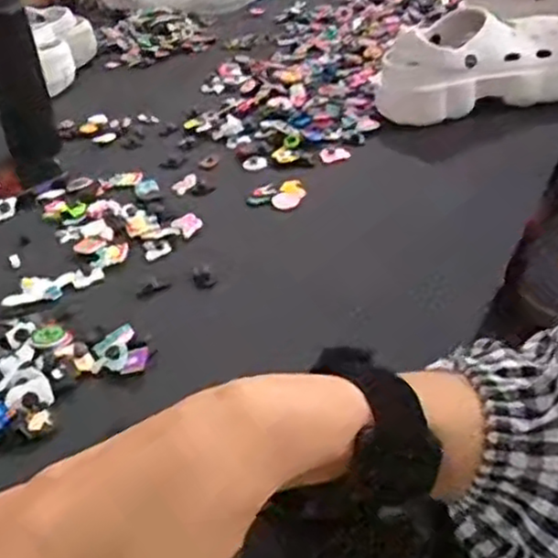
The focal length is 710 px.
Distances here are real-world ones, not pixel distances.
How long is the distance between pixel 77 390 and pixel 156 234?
19.4cm

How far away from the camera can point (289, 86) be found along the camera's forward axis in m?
0.923

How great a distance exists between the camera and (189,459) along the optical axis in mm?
242

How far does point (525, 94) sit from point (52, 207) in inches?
21.54

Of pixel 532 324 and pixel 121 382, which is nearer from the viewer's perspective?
pixel 121 382

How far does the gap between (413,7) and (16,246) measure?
2.521 feet

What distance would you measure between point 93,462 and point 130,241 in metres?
0.423

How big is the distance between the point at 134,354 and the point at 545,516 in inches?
12.69

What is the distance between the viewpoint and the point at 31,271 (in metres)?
0.632

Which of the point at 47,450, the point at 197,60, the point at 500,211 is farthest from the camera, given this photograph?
the point at 197,60

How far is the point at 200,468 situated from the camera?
0.792 ft

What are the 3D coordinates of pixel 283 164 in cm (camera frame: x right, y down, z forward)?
(0.4, -12.4, 75.6)

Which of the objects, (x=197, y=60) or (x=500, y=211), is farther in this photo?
(x=197, y=60)

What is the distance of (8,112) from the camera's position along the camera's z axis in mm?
790

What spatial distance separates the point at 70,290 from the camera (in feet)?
1.992

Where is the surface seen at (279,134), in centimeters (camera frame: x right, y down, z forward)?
(0.0, -16.5, 79.8)

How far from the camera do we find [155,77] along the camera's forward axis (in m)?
1.020

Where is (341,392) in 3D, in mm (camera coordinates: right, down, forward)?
(22, 41, 267)

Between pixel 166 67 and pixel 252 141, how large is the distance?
333 millimetres

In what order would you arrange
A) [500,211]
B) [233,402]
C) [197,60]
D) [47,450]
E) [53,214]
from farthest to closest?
[197,60] > [500,211] > [53,214] > [47,450] > [233,402]

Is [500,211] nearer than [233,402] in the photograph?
No

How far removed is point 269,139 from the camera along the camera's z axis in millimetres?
799

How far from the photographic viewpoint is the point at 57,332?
0.544 meters
